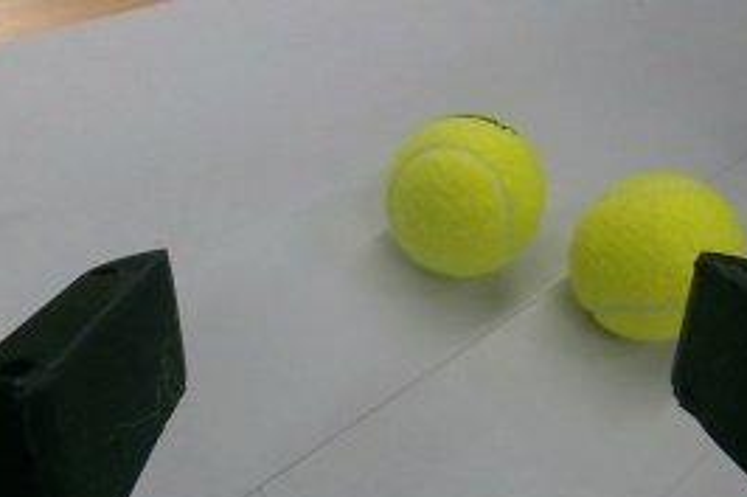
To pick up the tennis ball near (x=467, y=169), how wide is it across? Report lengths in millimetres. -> 62 mm
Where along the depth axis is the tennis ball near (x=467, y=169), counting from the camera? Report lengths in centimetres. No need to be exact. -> 23 cm
